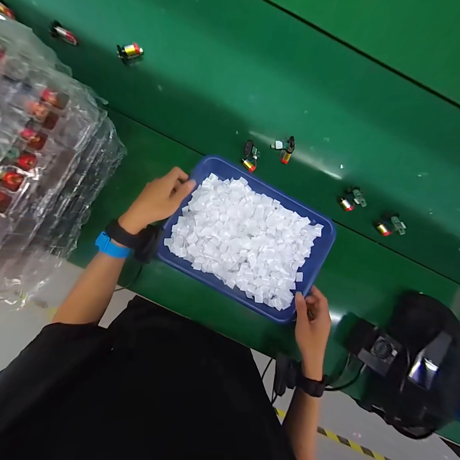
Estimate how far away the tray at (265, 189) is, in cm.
42.8
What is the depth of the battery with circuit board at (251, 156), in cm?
43.3
